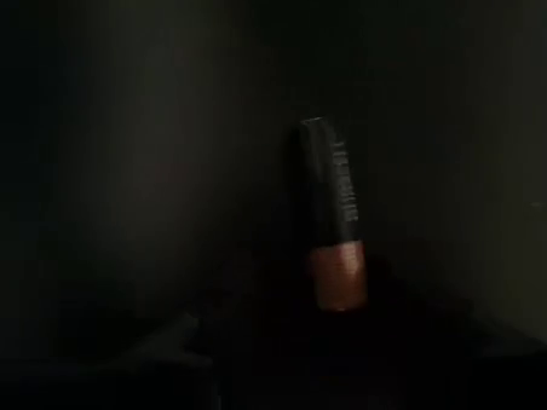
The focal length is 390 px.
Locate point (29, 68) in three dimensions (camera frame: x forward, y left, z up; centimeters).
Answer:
(9.6, 6.0, 3.3)

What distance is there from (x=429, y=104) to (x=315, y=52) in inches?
1.28

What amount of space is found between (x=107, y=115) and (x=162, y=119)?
0.53 inches

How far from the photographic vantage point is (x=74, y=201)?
0.314 ft

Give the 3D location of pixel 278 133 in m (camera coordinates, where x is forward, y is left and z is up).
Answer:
(0.100, -0.001, 0.018)

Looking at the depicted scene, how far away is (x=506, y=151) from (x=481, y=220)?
0.020 metres

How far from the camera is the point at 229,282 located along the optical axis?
0.317ft

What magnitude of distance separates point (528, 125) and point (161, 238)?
0.329ft

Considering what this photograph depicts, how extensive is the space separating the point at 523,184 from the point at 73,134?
0.381 feet

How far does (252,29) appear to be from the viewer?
100 millimetres

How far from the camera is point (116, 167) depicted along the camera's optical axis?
0.097 m

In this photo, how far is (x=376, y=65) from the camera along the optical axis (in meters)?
0.102

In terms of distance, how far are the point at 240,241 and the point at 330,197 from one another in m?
0.025

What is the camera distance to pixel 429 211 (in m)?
0.102

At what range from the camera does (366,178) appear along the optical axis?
101 millimetres

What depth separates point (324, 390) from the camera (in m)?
0.094

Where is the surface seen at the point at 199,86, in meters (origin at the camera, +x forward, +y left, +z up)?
(0.099, 0.019, 0.030)

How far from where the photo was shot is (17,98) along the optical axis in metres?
0.096
